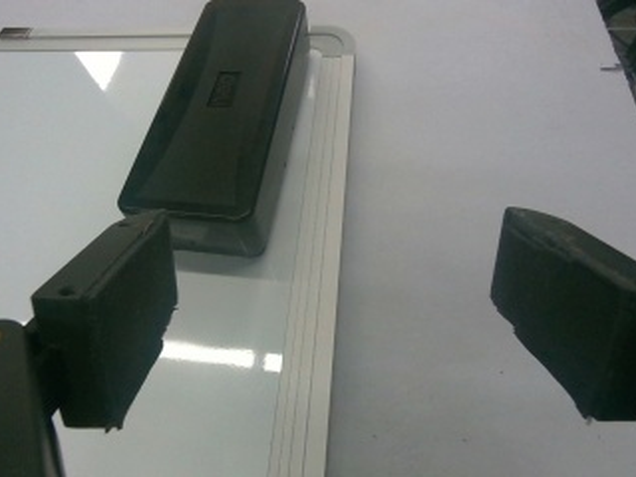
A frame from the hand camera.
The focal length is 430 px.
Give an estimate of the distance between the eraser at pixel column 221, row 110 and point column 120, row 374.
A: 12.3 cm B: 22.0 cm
A
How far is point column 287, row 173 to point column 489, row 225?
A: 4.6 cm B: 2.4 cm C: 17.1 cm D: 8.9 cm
D
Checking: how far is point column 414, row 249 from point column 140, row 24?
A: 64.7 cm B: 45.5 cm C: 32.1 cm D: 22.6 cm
D
